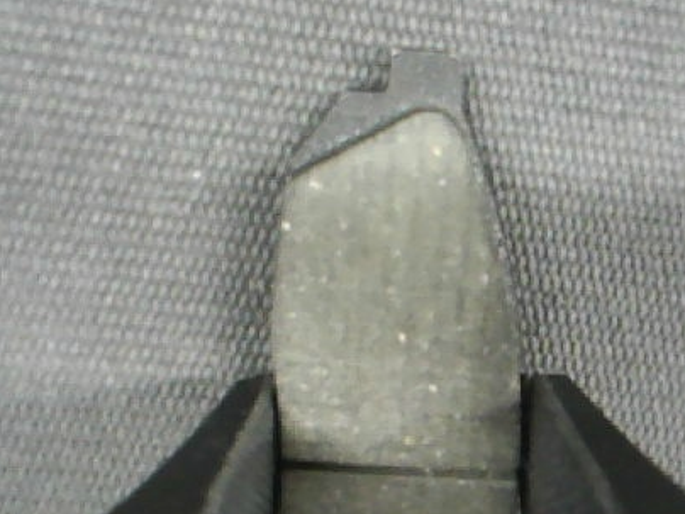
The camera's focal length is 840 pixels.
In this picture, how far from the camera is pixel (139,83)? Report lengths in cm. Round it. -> 12
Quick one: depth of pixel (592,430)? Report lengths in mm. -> 98
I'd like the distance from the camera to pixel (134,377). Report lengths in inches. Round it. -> 5
